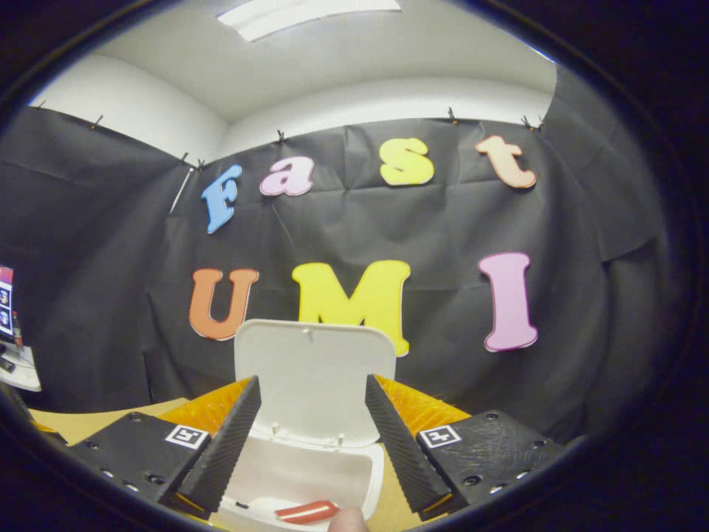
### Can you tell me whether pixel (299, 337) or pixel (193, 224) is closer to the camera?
pixel (299, 337)

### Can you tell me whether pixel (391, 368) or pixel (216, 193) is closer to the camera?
pixel (391, 368)

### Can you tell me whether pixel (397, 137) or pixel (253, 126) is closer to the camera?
pixel (397, 137)

